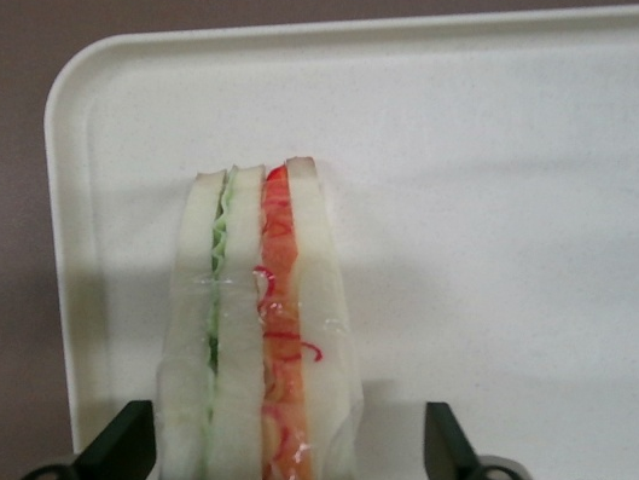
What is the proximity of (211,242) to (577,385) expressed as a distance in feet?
0.524

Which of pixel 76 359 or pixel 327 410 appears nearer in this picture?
pixel 327 410

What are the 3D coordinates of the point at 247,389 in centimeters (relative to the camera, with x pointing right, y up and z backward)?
(-1.9, -3.9, -12.0)

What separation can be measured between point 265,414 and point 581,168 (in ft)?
0.518

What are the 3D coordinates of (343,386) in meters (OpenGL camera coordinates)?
(0.006, -0.039, -0.123)

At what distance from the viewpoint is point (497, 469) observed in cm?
10.3

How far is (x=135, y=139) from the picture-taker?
190 millimetres

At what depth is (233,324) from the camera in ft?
0.428

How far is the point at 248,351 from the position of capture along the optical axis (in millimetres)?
126

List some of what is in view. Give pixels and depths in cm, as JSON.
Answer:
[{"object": "cream tray", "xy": [518, 204], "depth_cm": 18.9}, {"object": "sandwich", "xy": [259, 375], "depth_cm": 12.2}]

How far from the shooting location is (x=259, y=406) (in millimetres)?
118

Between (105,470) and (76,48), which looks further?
(76,48)

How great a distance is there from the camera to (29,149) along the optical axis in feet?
0.640

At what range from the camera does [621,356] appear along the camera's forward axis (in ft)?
0.623

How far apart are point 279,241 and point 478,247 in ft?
0.292

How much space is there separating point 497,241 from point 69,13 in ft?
0.644

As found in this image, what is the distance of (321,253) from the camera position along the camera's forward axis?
5.73 inches

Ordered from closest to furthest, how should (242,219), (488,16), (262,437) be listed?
(262,437) → (242,219) → (488,16)
